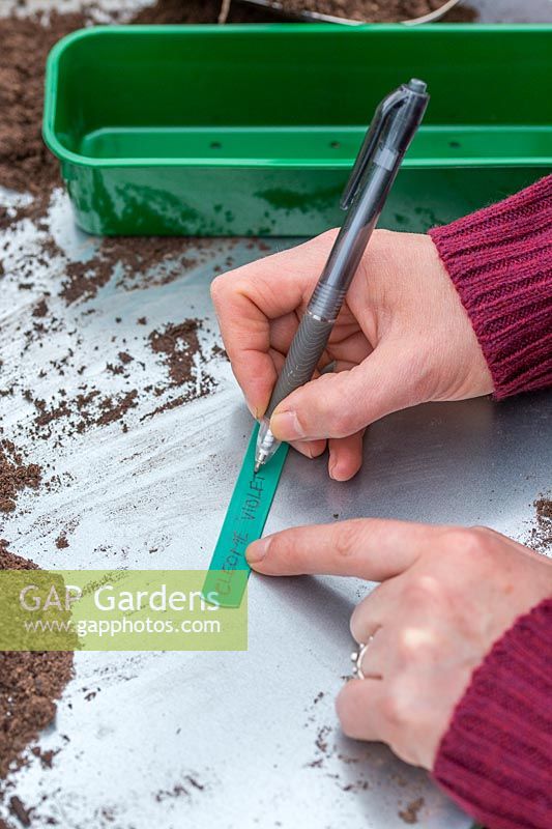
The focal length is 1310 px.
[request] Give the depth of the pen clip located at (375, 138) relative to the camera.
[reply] Approximately 39.4 centimetres.
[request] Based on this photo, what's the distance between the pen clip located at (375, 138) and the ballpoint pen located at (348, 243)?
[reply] Looks like 3.4 centimetres.
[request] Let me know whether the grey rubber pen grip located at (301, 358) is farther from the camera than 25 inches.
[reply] no
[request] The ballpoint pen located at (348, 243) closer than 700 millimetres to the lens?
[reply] yes
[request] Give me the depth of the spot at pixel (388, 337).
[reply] 42.4 centimetres, roughly.
